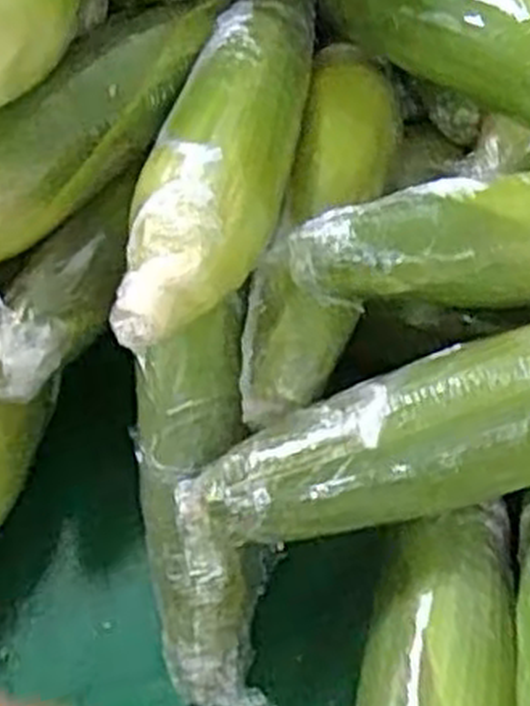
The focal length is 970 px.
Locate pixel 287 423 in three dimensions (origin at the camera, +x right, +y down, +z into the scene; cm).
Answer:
(1.0, 2.8, 40.4)

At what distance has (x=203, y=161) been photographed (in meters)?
0.39

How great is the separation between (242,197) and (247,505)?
4.81 inches

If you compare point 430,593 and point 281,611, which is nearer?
point 430,593

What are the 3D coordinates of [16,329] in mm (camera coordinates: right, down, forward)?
(-109, -12, 448)

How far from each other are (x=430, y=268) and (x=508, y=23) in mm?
120

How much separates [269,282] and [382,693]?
0.17m

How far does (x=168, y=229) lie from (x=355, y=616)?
18.8 centimetres

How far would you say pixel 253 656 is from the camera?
449 millimetres

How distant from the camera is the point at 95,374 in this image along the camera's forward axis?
2.489 ft

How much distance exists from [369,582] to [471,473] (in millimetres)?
78

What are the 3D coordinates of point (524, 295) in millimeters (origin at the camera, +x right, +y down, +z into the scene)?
(114, -25, 421)

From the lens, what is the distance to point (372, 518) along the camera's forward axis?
40.2cm

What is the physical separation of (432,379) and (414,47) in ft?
0.54

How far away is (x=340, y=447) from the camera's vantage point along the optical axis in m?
0.39

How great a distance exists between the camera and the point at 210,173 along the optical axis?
1.278 ft

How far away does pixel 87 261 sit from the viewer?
1.593ft

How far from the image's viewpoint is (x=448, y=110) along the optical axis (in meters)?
0.49

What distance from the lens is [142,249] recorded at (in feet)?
1.27

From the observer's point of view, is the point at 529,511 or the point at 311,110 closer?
the point at 529,511
